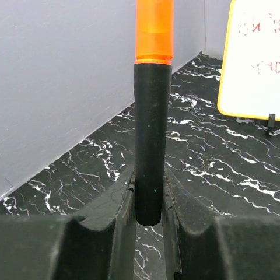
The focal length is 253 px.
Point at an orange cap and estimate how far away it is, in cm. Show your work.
Position in the image: (154, 29)
Edges: (136, 31), (174, 32)
Span in pixels = sqrt((174 - 136)^2 + (32 - 31)^2) = 38 px
Actual span: about 1.5 cm
Depth = focal length * actual span / span in pixels = 253 * 1.5 / 38 = 10.0 cm
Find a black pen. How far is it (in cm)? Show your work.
Position in the image: (153, 145)
Edges: (135, 112), (167, 113)
Span in pixels = sqrt((167 - 135)^2 + (113 - 112)^2) = 32 px
Actual span: about 1.4 cm
Depth = focal length * actual span / span in pixels = 253 * 1.4 / 32 = 11.1 cm
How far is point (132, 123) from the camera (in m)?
0.65
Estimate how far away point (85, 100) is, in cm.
60.3
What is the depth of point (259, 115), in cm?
56.7
